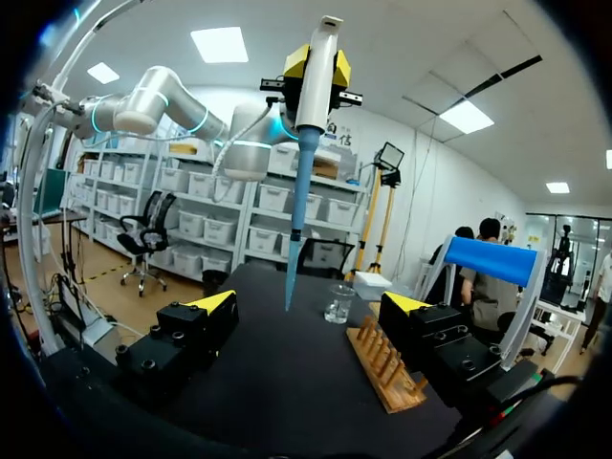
<question>Straight-line distance, the spot at (480,173) to the spot at (242,225) (feet)?</question>
<answer>14 ft</answer>
<question>How far off is the spot at (235,380) from the spot at (262,217) (feet)?</question>
<answer>7 ft</answer>
<question>What's nearer the camera in this picture, the spot at (480,173) or the spot at (211,80)?</question>
<answer>the spot at (211,80)</answer>
<question>What's the z-distance of the spot at (262,217) from the camera (feet)?</question>
<answer>7 ft</answer>
<question>Quick sanity check: the spot at (242,225) more than 10 ft out from the camera? (yes/no)</question>
<answer>no</answer>
<question>As seen in the photo, which lies farther from the camera: the spot at (221,138) or the spot at (235,380)?</question>
<answer>the spot at (221,138)</answer>
<question>The spot at (401,230) is how far from the camera (feet)?</question>
<answer>9 ft</answer>
